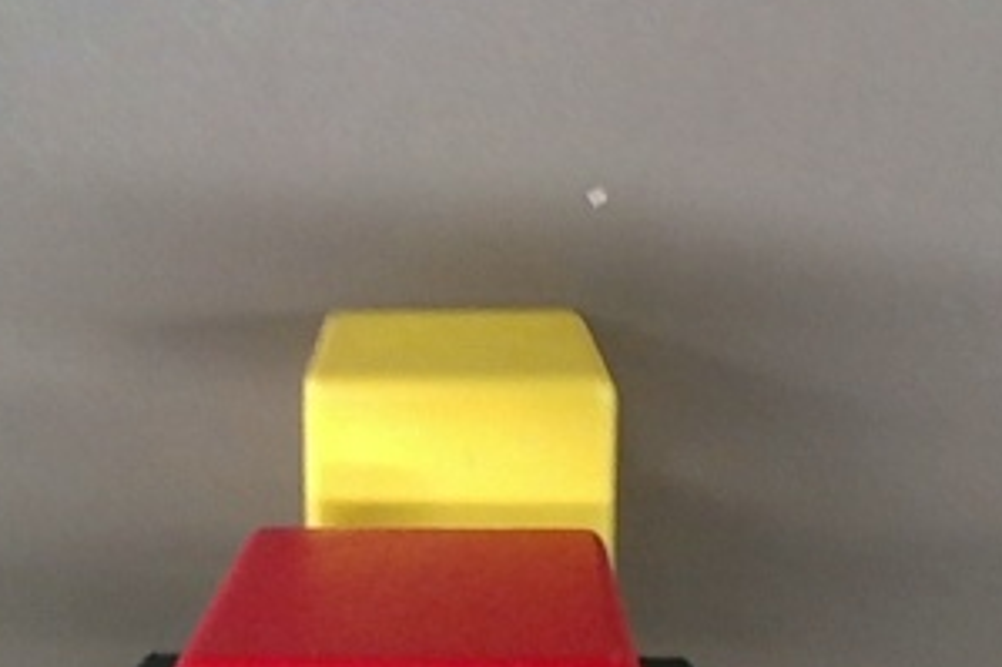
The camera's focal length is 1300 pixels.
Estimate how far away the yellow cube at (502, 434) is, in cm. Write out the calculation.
True size ≈ 4.8 cm
Edges: (303, 434), (618, 434)
Size in the image = 618 - 303 = 315 px
Depth = focal length * true size / size in the image = 1300 * 4.8 / 315 = 19.8 cm
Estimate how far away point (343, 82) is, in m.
0.245
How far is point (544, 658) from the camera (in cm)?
14.0
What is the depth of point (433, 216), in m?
0.250
